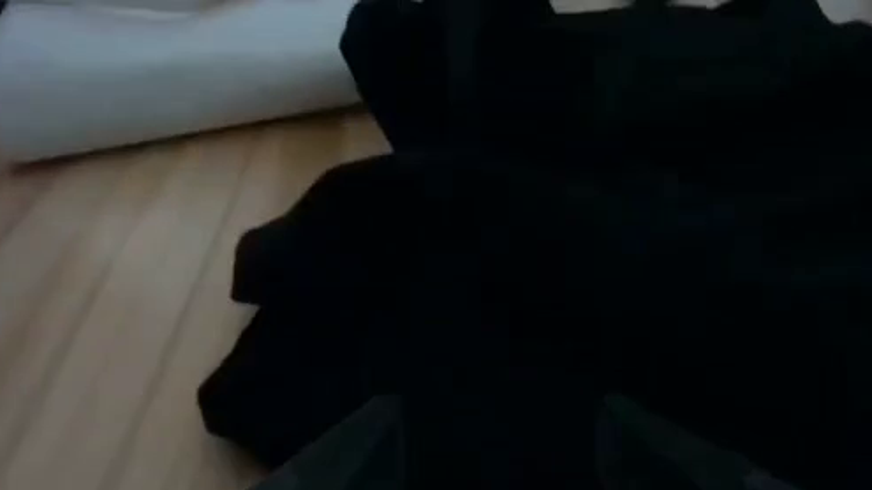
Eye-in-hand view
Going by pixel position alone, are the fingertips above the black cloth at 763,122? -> No.
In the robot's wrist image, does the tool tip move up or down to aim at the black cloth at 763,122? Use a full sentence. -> In the wrist camera frame, the gripper points at the black cloth at 763,122 by going up.
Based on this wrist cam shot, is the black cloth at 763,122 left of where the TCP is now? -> No.
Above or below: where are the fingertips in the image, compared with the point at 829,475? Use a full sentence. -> In the image, the fingertips are above the point at 829,475.
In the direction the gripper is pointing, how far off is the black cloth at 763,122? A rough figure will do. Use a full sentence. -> The fingertips would draw even with the black cloth at 763,122 after a forward move of 0.18 m.
